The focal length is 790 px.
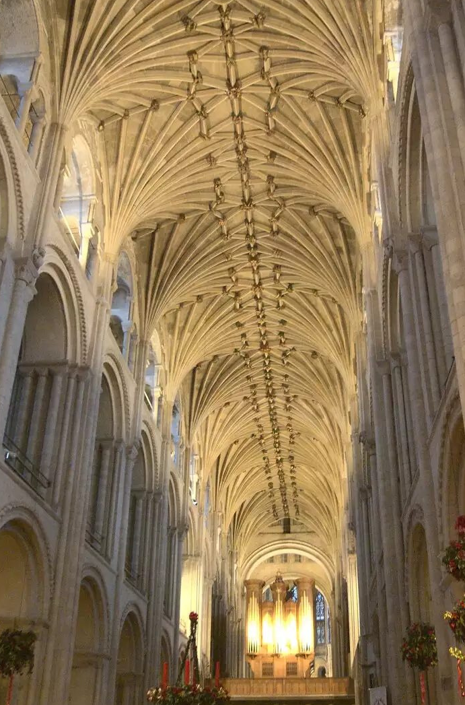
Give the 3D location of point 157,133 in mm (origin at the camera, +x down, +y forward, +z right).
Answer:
(-5815, 21323, -1993)

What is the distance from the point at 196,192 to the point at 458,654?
56.3 ft

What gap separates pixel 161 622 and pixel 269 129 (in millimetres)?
15208

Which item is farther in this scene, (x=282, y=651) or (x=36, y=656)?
(x=282, y=651)

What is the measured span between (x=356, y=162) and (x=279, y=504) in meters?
33.4

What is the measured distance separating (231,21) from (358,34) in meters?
3.11

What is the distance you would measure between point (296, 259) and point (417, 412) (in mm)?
14273

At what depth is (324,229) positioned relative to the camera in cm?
2456

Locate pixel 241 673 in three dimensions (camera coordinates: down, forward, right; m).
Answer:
(19.56, 47.66, 0.58)

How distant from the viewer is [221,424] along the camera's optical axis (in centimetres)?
3766

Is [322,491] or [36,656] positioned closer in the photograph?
[36,656]

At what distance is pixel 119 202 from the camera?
21.4 meters

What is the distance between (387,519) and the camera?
16530mm

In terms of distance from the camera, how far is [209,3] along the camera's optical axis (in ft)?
59.5

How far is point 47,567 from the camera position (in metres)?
15.5

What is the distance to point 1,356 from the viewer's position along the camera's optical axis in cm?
1347

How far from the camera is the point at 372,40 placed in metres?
17.1

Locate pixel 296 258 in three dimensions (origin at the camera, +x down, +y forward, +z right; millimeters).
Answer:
(-3088, 25953, 2107)

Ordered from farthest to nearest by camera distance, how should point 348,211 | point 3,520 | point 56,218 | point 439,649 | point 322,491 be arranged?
point 322,491
point 348,211
point 56,218
point 3,520
point 439,649

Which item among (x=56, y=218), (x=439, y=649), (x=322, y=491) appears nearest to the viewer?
(x=439, y=649)

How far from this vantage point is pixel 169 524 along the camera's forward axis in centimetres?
2897

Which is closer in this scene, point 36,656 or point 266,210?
point 36,656

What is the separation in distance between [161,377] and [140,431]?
16.6 ft
